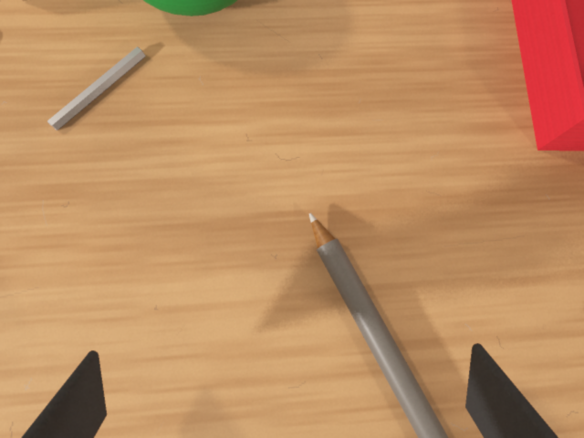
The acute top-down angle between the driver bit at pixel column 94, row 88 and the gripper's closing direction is 48 degrees.
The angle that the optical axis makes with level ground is 74 degrees.
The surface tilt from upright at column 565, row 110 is 0 degrees.
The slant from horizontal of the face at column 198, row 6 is 73 degrees.
